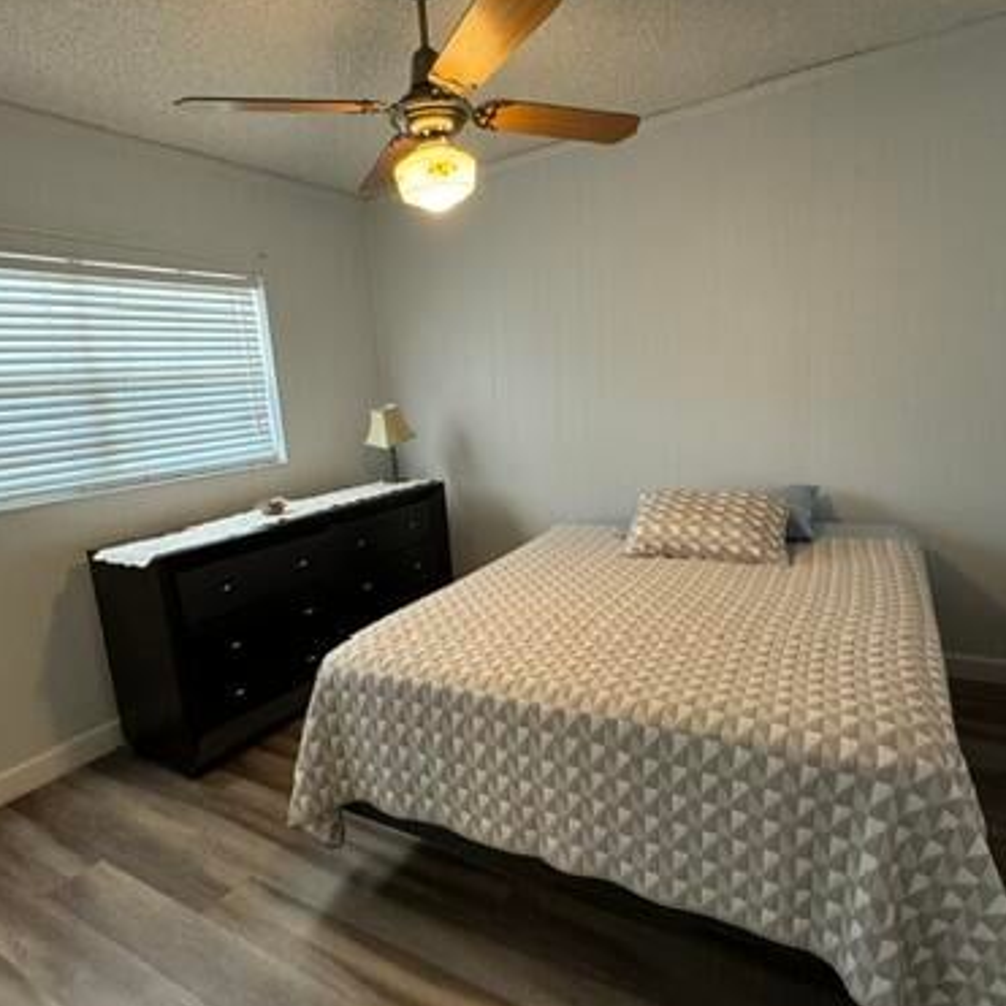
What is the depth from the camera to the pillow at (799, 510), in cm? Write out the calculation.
Opposite edges: (799, 484), (799, 543)
Physical size across the view: about 23.8 cm
Size in pixels = 543 - 484 = 59 px
Focal length: about 710 px
Depth = focal length * physical size / size in pixels = 710 * 23.8 / 59 = 286.4 cm
